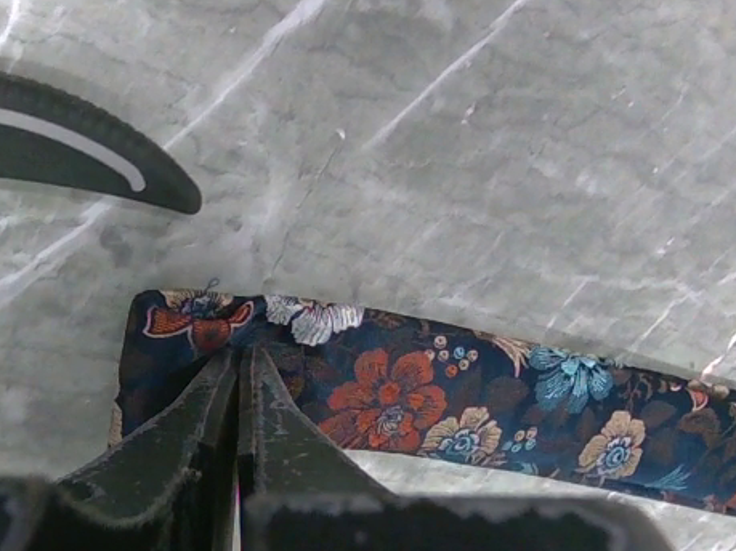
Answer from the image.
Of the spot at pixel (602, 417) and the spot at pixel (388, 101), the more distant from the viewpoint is the spot at pixel (602, 417).
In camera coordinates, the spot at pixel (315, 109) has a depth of 14 cm.
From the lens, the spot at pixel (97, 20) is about 11 cm away.
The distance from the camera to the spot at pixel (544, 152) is 17 cm.
